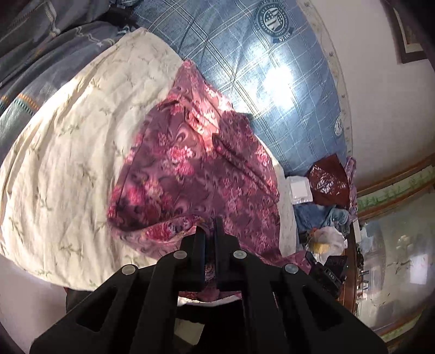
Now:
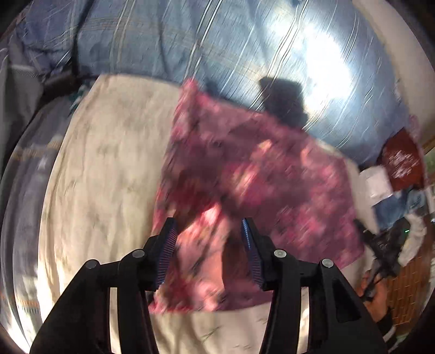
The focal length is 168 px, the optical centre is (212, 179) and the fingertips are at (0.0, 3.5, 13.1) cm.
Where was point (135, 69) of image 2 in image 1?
[164, 35]
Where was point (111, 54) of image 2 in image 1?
[157, 19]
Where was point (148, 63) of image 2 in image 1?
[173, 36]
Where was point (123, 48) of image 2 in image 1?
[166, 20]
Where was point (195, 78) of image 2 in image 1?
[194, 57]
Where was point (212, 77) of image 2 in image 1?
[204, 61]
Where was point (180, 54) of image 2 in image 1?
[194, 40]
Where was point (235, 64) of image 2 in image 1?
[220, 59]
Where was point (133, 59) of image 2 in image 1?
[167, 29]
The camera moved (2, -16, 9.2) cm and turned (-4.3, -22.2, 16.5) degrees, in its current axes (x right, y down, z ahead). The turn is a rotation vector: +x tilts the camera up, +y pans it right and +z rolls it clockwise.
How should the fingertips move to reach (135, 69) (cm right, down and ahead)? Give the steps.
Match in image 1: (164, 35)
Lens distortion: too large to triangulate
Depth by eye ≈ 19.3 cm
Right of the camera ≈ -11.6 cm
Down from the camera ≈ -16.6 cm
From the fingertips = (right, down, depth) - fingertips = (-11.6, -16.6, 19.3) - (0.0, 3.5, 13.1) = (-11.6, -20.1, 6.2) cm
Would closing now pinch that exact spot? no
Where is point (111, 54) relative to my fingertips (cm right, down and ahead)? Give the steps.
Match in image 1: (157, 19)
Lens distortion: too large to triangulate
Depth by eye ≈ 15.9 cm
Right of the camera ≈ -14.8 cm
Down from the camera ≈ -18.4 cm
From the fingertips = (right, down, depth) - fingertips = (-14.8, -18.4, 15.9) - (0.0, 3.5, 13.1) = (-14.8, -21.9, 2.8) cm
Would closing now pinch that exact spot? no
